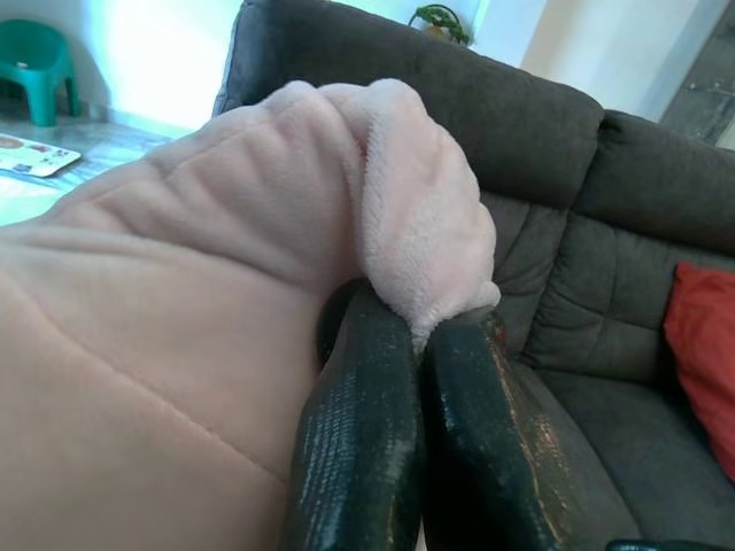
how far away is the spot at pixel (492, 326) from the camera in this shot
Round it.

7 cm.

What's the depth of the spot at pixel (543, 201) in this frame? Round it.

93 cm.

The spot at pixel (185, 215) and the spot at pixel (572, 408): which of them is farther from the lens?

The spot at pixel (572, 408).

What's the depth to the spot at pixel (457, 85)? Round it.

82 cm.

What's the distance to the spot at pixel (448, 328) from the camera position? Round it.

7 cm.

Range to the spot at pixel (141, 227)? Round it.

10 cm.

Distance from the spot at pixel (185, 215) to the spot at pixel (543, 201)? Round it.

92 cm.

